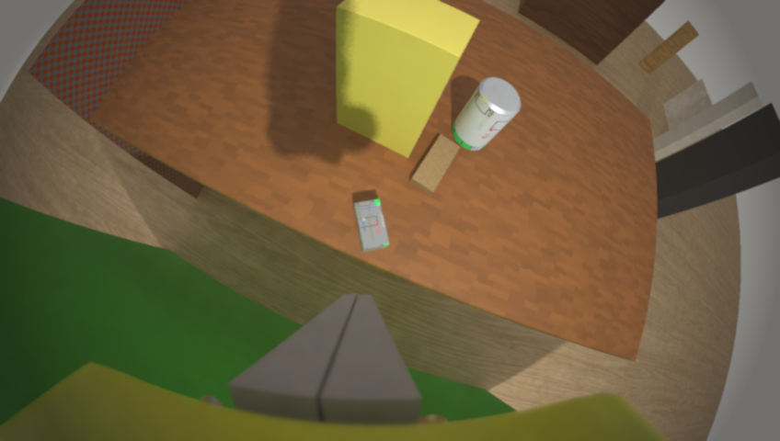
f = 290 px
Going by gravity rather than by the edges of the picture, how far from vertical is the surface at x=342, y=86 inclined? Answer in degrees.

roughly 0 deg

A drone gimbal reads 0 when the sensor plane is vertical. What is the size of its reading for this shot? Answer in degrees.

roughly 75 deg

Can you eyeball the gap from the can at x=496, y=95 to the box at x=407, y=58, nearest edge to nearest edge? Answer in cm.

roughly 4.4 cm

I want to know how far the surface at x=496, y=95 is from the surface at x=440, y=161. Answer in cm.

roughly 13.2 cm

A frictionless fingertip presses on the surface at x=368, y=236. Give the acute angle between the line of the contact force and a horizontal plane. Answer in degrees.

roughly 90 deg

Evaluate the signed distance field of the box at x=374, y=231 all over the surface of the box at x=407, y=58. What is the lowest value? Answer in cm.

roughly 9.2 cm

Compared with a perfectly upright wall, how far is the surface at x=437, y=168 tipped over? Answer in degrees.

roughly 90 deg

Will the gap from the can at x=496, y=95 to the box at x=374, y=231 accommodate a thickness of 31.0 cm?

no

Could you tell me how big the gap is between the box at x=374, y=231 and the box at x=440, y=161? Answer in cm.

roughly 6.3 cm

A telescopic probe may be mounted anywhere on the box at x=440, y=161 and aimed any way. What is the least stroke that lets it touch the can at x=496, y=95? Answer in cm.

roughly 1.1 cm

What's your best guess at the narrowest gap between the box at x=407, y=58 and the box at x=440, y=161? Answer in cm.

roughly 2.2 cm

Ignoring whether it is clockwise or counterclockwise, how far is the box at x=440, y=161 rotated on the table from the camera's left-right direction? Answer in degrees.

roughly 58 deg

